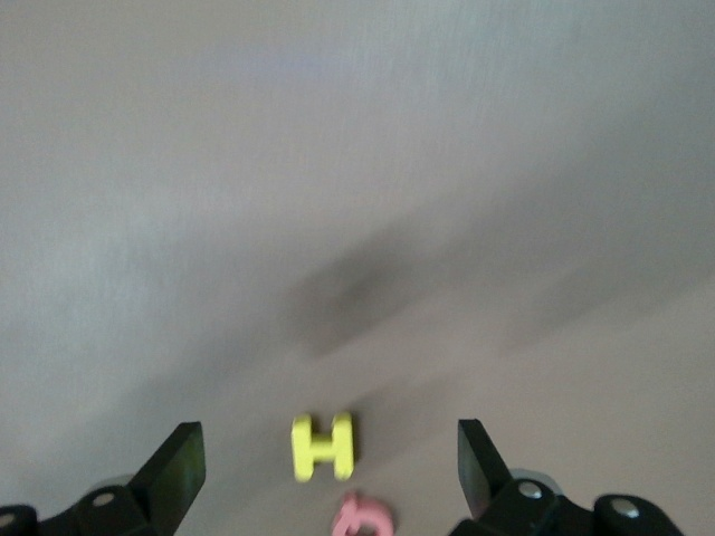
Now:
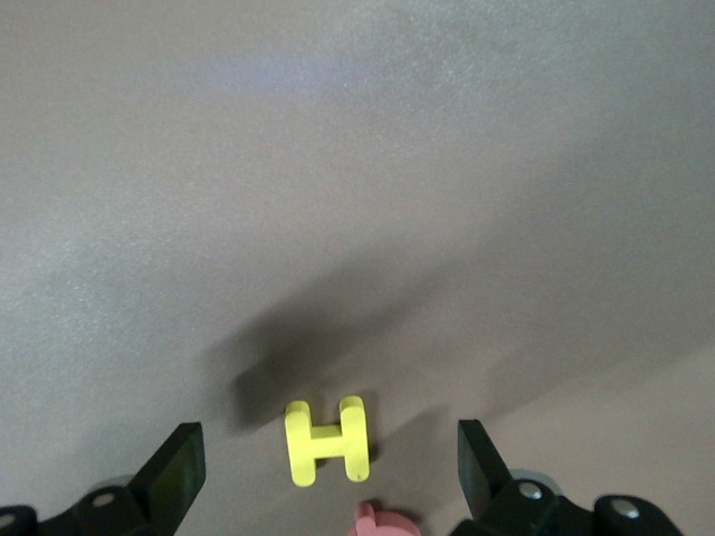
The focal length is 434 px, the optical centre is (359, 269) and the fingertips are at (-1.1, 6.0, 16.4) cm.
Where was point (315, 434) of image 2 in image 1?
[314, 438]
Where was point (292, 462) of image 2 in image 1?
[295, 458]
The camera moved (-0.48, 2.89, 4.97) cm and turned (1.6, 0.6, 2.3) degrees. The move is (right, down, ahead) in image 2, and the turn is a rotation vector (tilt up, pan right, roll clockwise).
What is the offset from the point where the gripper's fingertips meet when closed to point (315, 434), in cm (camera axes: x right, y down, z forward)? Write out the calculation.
Match in image 1: (314, 438)
Lens distortion: small
With the camera's turn undone = (314, 438) rotated by (-1.6, -0.6, -2.3) degrees = (316, 454)
Shift in y = 454 - 434 = 20 px
Pixels from centre = 454 - 269 = 185 px
Depth = (focal length · move down - pixels from centre · move ahead) / shift = (434 · 2.89 - 185 · 4.97) / 20 = (1254.26 - 919.45) / 20 = 334.81 / 20 = 16.7 cm
Right of the camera = (x - centre x) · depth / focal length = (315 - 359) · 16.7 / 434 = -1.7 cm
Down from the camera = (y - centre y) · depth / focal length = (434 - 269) · 16.7 / 434 = 6.3 cm
Offset = (right, down, depth) - fingertips = (-1.7, 6.3, 16.7) - (-1.1, 6.0, 16.4) = (-0.6, 0.3, 0.3) cm
Would the fingertips close on that exact spot? yes
